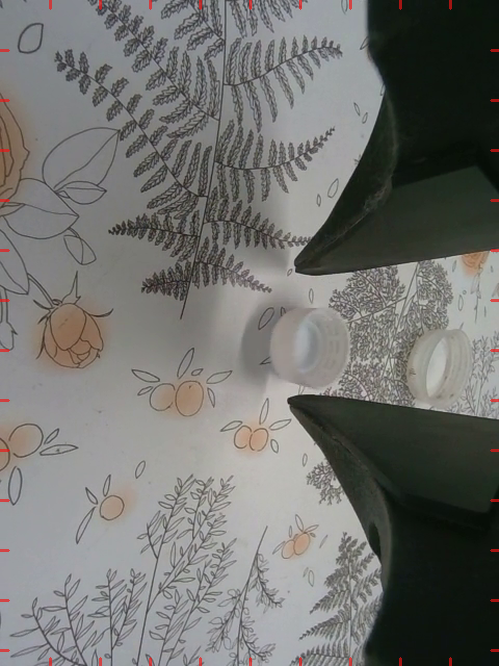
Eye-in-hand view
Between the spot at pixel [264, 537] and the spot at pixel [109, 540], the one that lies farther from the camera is the spot at pixel [264, 537].
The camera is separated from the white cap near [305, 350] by 0.156 m.
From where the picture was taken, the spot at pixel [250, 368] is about 0.154 m away.
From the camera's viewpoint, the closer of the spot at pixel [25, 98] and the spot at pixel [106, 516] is the spot at pixel [25, 98].
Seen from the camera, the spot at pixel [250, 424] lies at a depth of 0.158 m.
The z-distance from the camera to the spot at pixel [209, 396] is 0.147 m.
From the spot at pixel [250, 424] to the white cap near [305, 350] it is 0.036 m.
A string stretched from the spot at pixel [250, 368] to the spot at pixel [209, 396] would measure 0.019 m.
